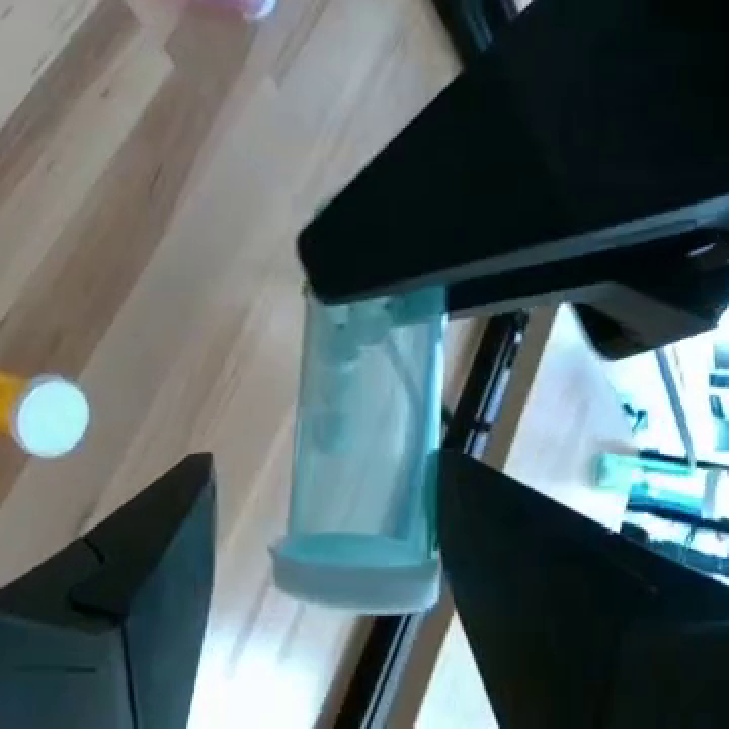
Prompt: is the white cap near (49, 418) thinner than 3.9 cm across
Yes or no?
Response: yes

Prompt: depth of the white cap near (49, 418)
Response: About 22.2 cm.

